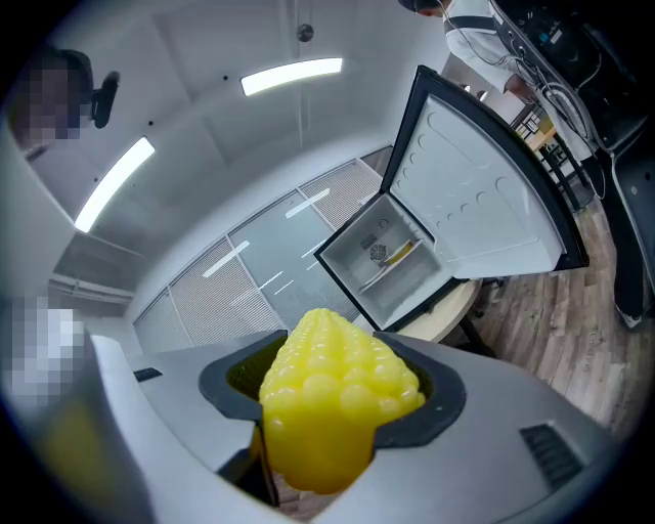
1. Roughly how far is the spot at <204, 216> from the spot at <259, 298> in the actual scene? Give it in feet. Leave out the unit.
4.8
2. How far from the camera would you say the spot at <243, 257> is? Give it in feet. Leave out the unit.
5.5
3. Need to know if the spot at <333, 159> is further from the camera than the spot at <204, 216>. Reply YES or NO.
YES.
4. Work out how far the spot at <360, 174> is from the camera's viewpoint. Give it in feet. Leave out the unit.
6.9
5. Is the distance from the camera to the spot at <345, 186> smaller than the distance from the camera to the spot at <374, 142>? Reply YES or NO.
YES.
